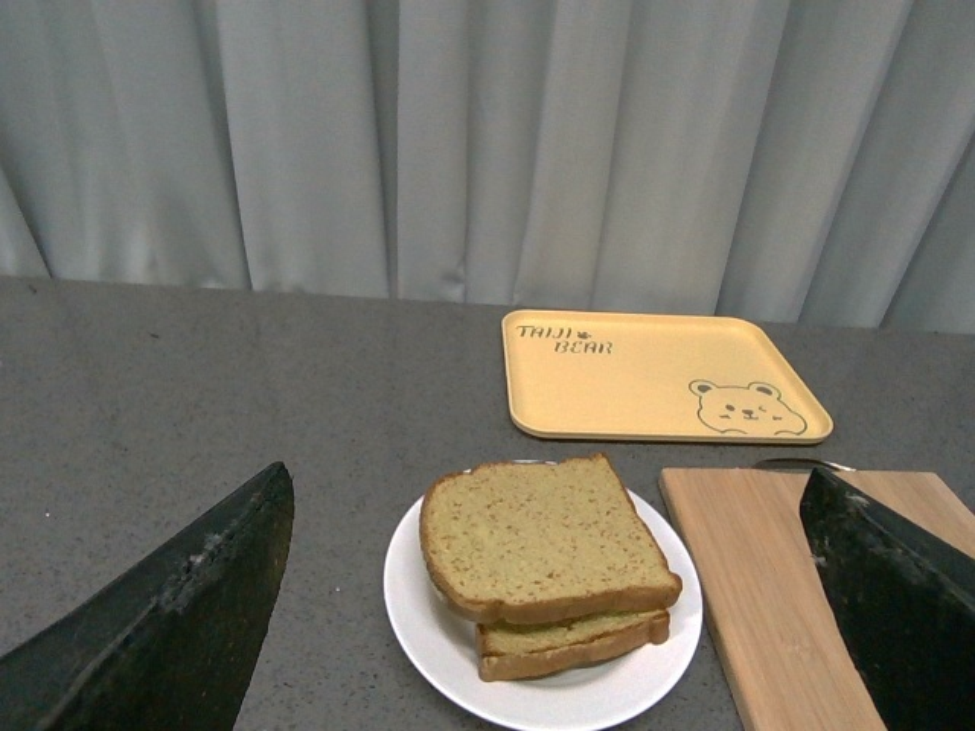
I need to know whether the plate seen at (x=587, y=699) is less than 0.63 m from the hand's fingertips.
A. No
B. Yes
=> B
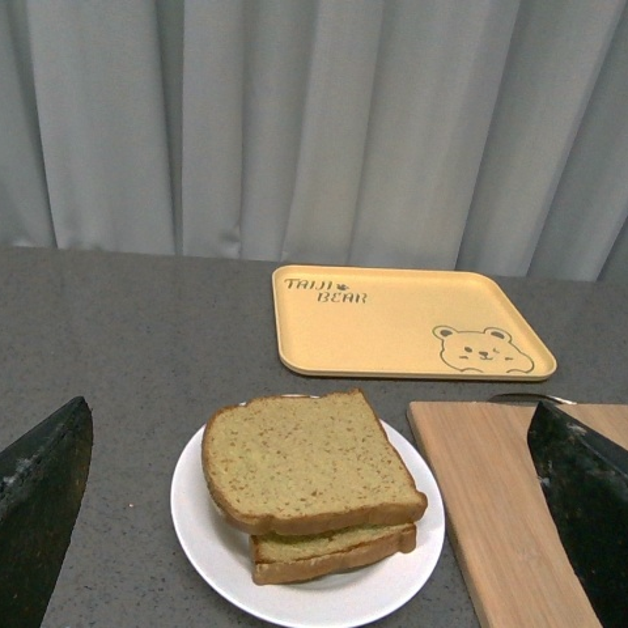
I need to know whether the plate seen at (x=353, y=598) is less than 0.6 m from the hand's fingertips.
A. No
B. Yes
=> B
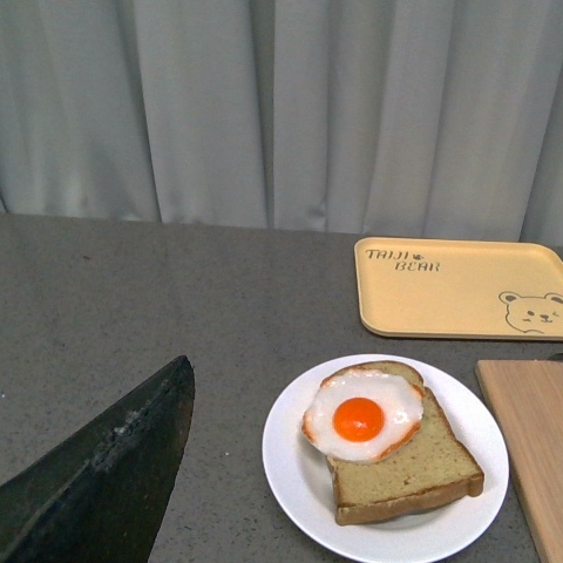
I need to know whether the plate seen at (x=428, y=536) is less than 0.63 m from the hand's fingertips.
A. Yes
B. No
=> A
